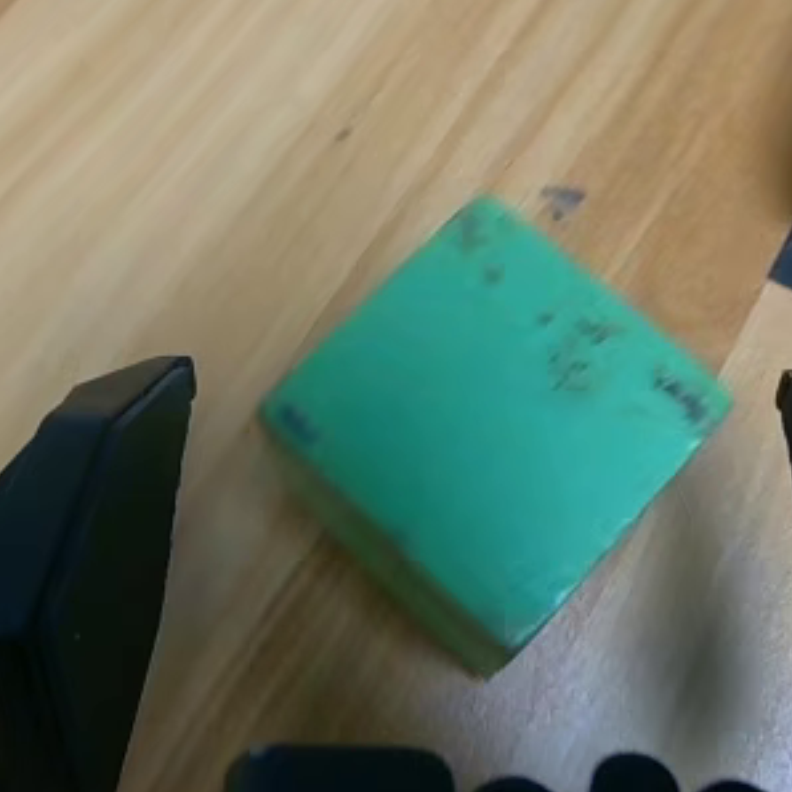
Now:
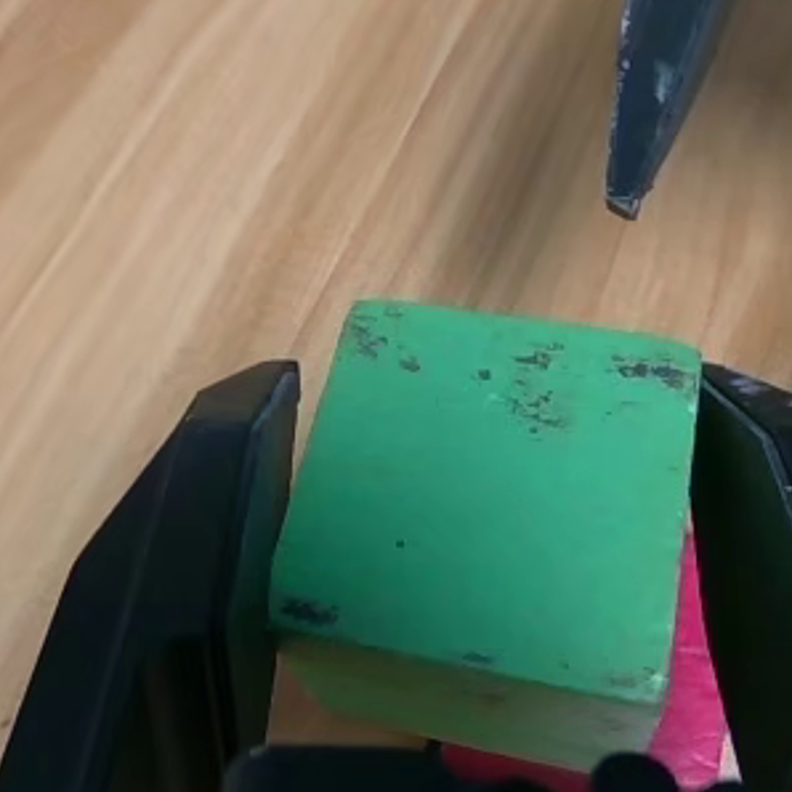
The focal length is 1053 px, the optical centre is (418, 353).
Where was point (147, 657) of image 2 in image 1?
on the gripper
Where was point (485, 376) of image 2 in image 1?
moved
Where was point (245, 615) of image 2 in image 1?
on the gripper
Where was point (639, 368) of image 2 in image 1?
moved
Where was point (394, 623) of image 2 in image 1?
moved
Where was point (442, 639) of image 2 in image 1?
moved
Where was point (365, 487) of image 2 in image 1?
moved
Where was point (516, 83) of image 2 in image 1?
out of view
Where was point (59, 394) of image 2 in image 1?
out of view
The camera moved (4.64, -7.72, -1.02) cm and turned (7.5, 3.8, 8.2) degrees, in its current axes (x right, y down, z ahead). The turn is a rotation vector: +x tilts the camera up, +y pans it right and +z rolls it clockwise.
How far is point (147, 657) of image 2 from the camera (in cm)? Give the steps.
Same point in image 1: it moves with the camera, so can't triangulate
Estimated depth: about 7.9 cm
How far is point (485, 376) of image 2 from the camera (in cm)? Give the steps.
Same point in image 1: it moved, so can't triangulate
Estimated depth: about 11.2 cm
